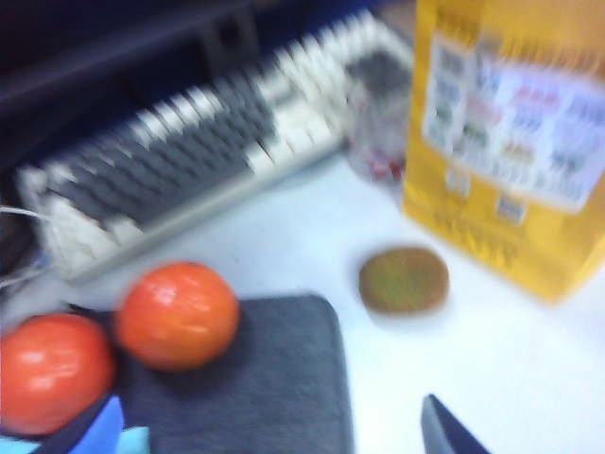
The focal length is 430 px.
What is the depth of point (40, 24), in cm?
28.5
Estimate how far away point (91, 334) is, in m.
0.29
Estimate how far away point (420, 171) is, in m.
0.35
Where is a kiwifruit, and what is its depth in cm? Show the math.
Location: (404, 280)
Endpoints: (358, 281), (448, 281)
Span in the image = 448 − 358 = 90 px
Actual span ≈ 6.9 cm
Distance = focal length × actual span ÷ span in the image = 430 × 6.9 ÷ 90 = 33.0 cm
